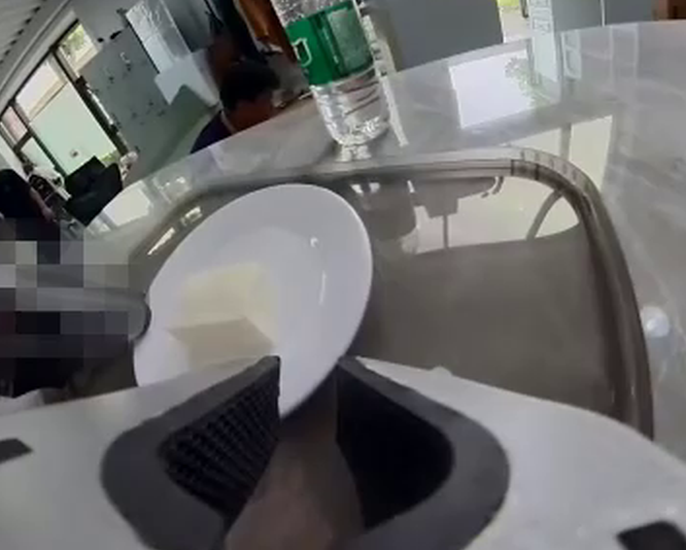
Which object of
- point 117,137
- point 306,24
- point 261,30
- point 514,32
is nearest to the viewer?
point 306,24

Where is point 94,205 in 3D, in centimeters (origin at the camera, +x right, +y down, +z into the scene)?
(-181.8, -43.5, 165.6)

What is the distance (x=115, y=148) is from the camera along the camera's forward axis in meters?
3.183

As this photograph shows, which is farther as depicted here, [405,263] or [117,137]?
[117,137]

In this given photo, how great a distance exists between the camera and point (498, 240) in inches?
5.74

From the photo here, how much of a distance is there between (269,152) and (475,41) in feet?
5.199

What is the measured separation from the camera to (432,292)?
0.142m

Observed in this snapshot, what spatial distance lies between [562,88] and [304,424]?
33.2 centimetres

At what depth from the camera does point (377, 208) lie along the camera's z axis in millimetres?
192

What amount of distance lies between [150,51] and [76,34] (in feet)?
5.576

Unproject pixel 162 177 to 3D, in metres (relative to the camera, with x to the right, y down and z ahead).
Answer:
(-0.311, -0.158, 0.425)

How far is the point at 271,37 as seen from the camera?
5.952 feet

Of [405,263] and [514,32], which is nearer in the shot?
[405,263]

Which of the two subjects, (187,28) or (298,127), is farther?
(187,28)

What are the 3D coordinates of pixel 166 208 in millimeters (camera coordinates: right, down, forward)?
(-217, -75, 313)

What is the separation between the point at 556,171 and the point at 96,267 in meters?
0.450

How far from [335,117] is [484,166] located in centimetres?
13.2

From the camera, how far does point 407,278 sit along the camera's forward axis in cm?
15.2

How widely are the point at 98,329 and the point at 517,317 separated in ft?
0.692

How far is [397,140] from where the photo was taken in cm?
23.7

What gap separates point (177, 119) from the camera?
7.468 ft

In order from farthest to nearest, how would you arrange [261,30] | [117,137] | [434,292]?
[117,137] > [261,30] > [434,292]

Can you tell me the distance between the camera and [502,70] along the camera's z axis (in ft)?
0.868
